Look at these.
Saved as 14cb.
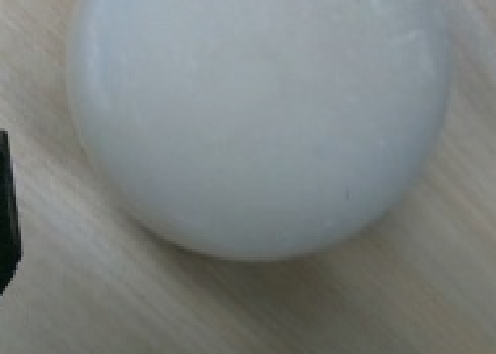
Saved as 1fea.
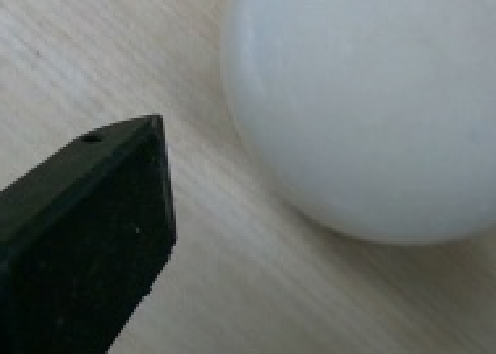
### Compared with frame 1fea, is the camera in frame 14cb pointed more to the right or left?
right

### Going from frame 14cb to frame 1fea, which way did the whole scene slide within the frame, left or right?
right

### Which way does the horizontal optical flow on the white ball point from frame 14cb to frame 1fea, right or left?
right

